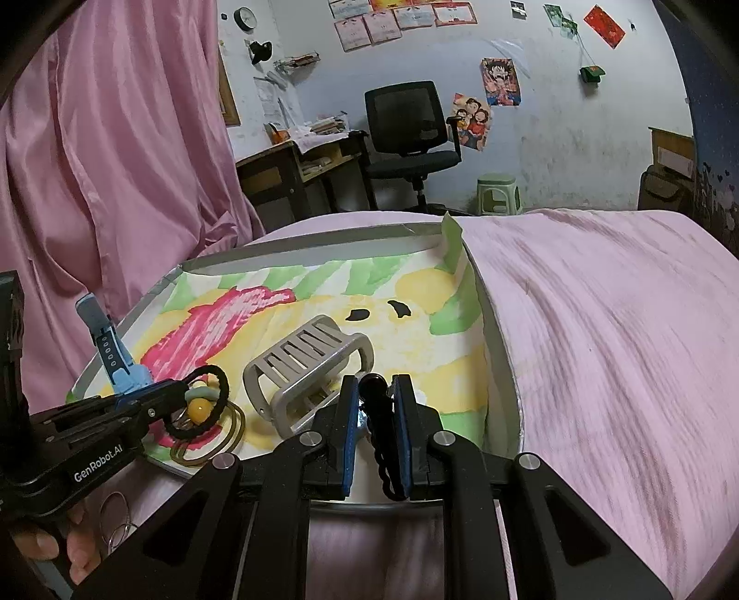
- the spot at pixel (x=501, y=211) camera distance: 1.57 m.
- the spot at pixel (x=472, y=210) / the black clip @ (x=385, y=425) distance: 2.05 m.
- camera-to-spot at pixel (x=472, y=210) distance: 1.86 m.
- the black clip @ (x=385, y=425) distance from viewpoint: 0.10 m.
